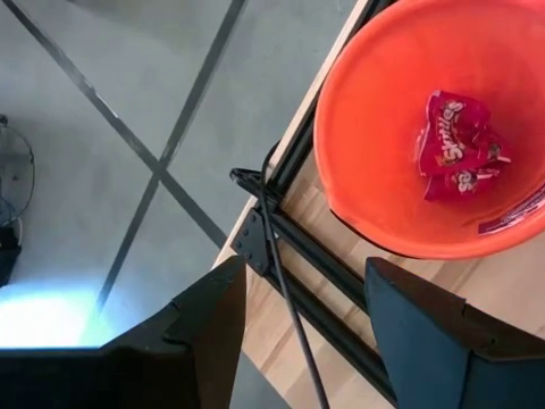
Along the tool's pointing axis, how far past the tip is the orange bucket @ (384, 125)?
[A] 39 cm [B] 22 cm
Answer: B
Would the gripper have to move left or right to meet the orange bucket @ (384, 125)?
[A] left [B] right
Answer: B
